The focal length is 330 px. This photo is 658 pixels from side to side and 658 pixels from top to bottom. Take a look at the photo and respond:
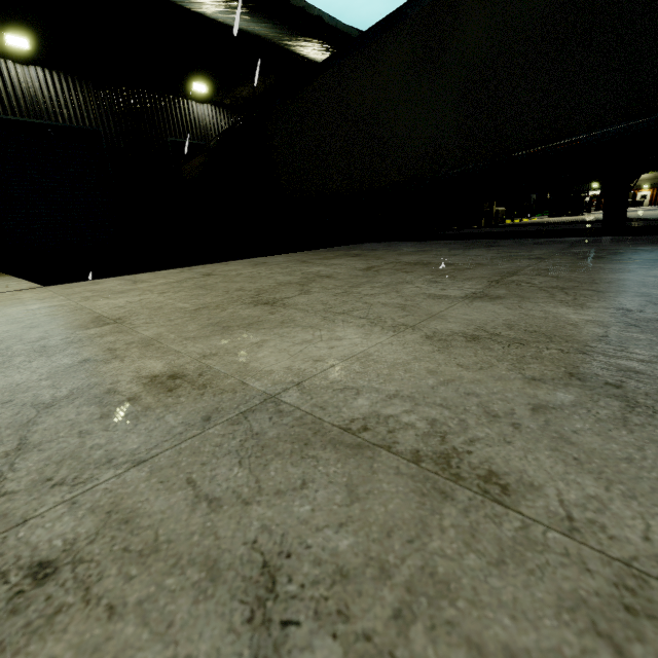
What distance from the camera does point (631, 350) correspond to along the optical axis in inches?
36.3

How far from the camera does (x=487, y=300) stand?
156cm

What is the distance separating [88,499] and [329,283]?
1963mm

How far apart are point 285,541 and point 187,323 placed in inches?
51.3

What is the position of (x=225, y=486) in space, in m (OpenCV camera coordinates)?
(-0.17, 0.25, 0.53)

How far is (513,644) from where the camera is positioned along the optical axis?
0.31m

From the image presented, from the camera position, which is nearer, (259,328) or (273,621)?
(273,621)

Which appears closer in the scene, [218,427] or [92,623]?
[92,623]

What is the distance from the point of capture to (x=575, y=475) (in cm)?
50

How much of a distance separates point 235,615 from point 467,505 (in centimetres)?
32

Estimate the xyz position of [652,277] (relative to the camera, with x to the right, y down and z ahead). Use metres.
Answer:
(1.78, -0.29, 1.81)

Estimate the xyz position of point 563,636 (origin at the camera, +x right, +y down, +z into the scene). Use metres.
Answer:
(0.22, 0.29, 0.31)

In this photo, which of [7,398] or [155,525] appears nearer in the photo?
[155,525]

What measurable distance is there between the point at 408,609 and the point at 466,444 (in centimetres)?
30

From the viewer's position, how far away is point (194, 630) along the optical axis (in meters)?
0.34

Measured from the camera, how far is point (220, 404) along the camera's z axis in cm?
79

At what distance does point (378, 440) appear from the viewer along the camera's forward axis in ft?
2.02

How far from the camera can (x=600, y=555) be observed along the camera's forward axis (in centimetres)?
38

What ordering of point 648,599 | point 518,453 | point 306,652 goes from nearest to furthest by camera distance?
point 306,652 → point 648,599 → point 518,453

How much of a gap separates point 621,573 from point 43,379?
4.47 ft

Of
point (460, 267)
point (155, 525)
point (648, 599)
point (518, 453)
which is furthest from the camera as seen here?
point (460, 267)

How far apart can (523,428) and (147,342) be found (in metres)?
1.28

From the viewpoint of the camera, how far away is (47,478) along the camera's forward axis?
1.89 ft
